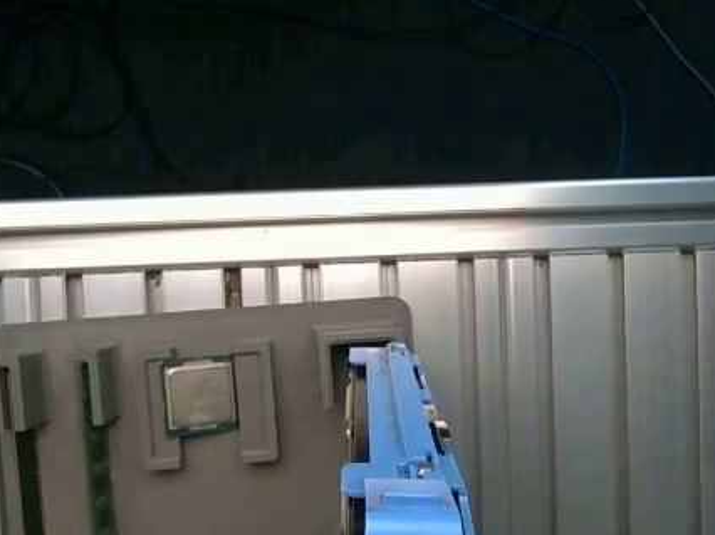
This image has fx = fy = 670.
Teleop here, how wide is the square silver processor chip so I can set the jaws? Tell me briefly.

3.3 cm, roughly.

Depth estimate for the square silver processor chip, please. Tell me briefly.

The camera is 32.7 cm from the square silver processor chip.

